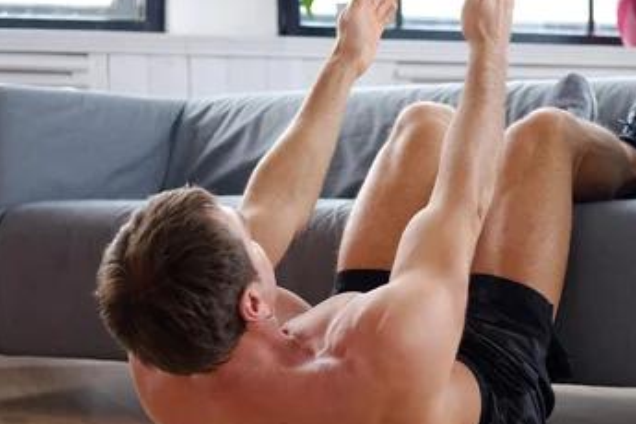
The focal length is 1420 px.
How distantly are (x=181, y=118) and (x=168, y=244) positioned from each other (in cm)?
207

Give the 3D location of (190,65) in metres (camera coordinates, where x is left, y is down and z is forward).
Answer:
(0.37, -0.42, 4.14)

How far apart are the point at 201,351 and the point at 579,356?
880mm

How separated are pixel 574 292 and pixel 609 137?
29cm

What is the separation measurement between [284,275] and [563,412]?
666 mm

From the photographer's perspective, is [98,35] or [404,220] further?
[98,35]

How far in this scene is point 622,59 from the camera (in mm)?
4407

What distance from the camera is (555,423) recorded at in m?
2.81

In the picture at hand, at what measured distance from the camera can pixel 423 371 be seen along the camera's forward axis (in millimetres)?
1860

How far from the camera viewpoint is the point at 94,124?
3531mm

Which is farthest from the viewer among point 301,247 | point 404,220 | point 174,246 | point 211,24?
point 211,24

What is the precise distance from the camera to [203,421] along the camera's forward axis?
6.44ft

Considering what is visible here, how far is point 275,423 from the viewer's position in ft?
6.27

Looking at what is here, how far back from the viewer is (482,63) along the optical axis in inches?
83.0

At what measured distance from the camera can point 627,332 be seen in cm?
240

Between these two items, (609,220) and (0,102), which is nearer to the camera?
(609,220)

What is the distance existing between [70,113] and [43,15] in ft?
3.00

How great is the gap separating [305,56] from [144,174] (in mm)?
763

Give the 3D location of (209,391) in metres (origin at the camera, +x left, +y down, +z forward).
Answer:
(0.15, 0.24, 1.92)

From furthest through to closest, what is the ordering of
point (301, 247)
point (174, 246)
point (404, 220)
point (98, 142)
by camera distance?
1. point (98, 142)
2. point (301, 247)
3. point (404, 220)
4. point (174, 246)

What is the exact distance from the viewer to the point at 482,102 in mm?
2080

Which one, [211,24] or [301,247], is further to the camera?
[211,24]

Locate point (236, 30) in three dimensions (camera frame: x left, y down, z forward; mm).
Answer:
(240, -540, 4265)
